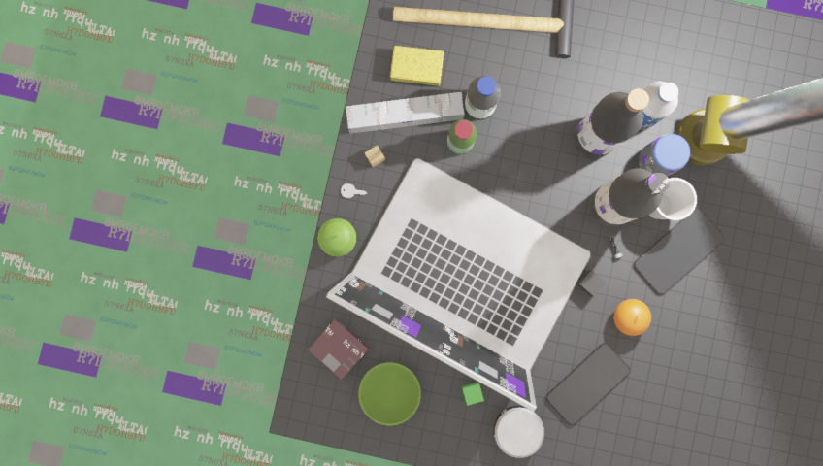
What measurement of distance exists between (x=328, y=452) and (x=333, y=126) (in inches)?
33.71

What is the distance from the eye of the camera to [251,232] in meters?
2.309

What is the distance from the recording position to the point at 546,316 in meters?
1.524

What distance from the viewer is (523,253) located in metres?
1.532

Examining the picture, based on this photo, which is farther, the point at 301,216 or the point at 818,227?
the point at 301,216

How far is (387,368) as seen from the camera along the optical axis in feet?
4.967

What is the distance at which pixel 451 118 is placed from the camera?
60.74 inches

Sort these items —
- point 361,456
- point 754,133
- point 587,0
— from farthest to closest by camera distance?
point 361,456, point 587,0, point 754,133

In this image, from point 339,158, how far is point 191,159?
2.934 ft

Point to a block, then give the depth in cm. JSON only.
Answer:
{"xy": [591, 282], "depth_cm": 150.8}

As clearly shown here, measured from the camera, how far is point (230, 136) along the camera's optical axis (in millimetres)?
2328

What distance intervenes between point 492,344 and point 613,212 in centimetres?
31.3

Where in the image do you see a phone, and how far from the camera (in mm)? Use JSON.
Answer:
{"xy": [587, 383], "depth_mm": 1519}

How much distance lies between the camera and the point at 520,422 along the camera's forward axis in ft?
4.882

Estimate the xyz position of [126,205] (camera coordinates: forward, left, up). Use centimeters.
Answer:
(231.5, 75.5, 7.3)

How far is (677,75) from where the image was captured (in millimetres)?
1567

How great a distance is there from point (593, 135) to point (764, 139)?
35.9 centimetres

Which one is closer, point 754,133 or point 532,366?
point 754,133

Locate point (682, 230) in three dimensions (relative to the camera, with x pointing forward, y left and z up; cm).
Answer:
(153.8, -47.8, 0.4)
